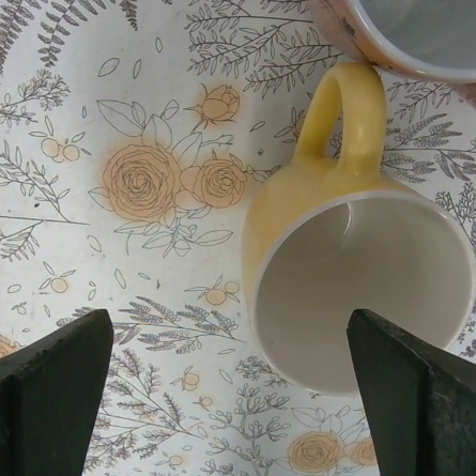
Operator: Need to move the gripper away from the yellow handle located at [349, 95] — which way sideways should it go? Format: JSON
Robot: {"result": "left"}
Operator: Is the yellow handle located at [349, 95] supposed to come closer to the camera or go farther from the camera to get to the mug located at [355, 246]? Format: JSON
Robot: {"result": "farther"}
Operator: Without touching the camera, which way should the mug located at [355, 246] be moved sideways so that it's centred horizontally in the frame? Format: JSON
Robot: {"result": "left"}
Operator: With the mug located at [355, 246] as the fixed target, is the yellow handle located at [349, 95] moved down or up in the image? Format: JSON
Robot: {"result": "down"}
